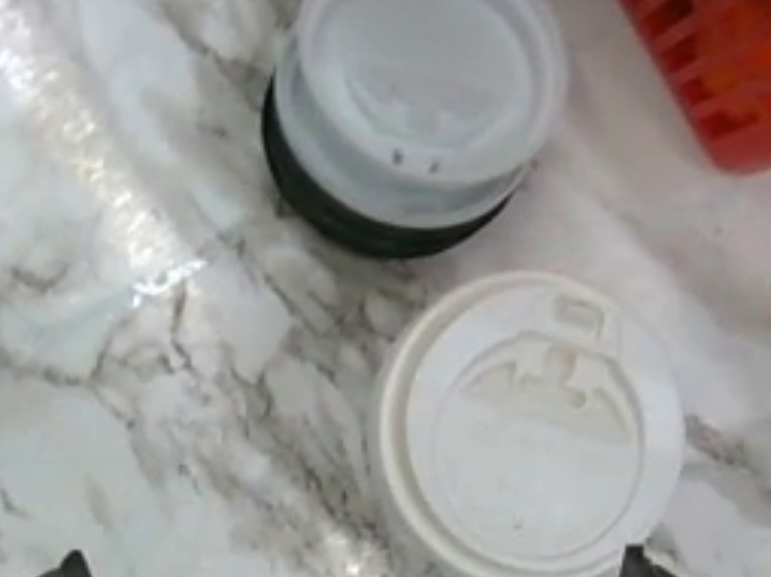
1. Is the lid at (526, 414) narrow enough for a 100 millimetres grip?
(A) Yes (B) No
(A) Yes
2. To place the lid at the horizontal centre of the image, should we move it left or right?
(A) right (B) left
(B) left
